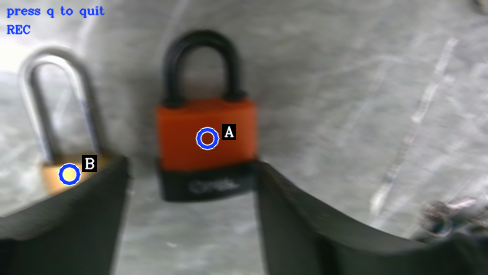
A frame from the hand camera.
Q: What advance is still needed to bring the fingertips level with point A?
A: Around 0.7 cm.
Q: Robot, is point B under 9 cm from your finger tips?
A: Yes.
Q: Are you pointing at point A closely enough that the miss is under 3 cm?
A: Yes.
